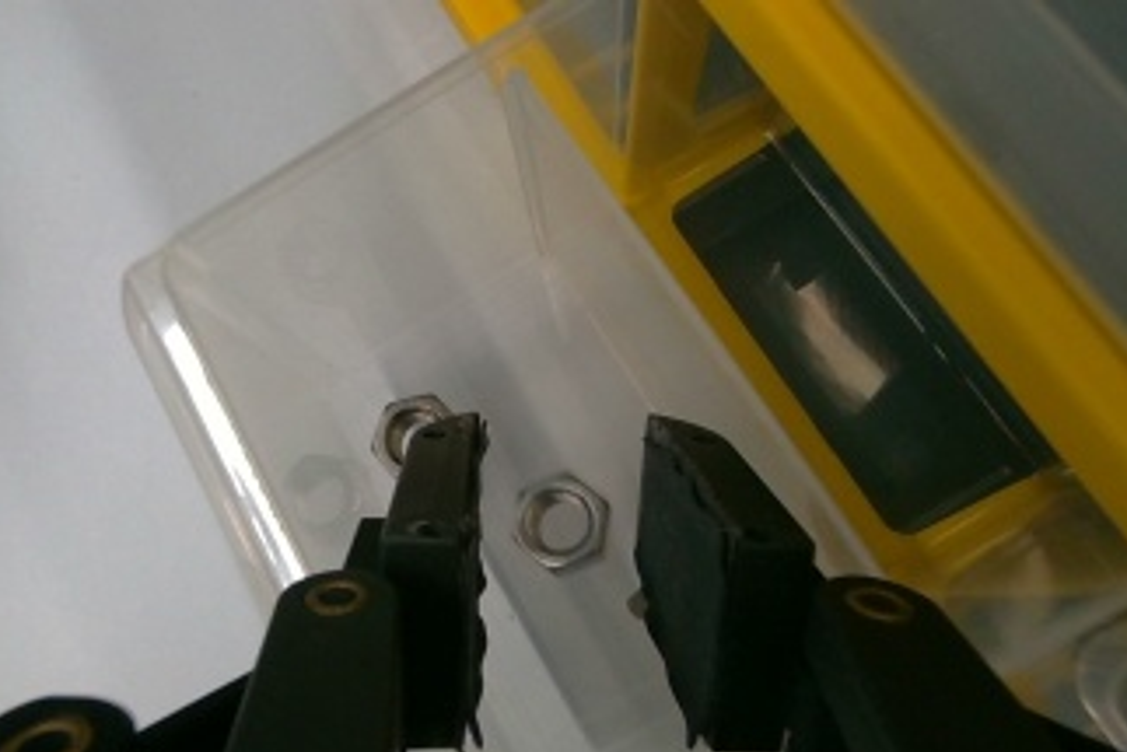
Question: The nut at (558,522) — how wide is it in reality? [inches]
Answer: About 0.9in

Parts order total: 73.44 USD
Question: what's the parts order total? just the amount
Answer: 73.44 USD

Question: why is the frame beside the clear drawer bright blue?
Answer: The frame beside the clear drawer is yellow, not blue.

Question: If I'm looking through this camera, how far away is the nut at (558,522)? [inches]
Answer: About 8.1in

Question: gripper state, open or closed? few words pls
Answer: Open

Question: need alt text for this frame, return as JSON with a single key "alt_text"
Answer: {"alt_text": "Black gripper fingers over a clear plastic drawer holding metal hex nuts, next to a yellow frame"}

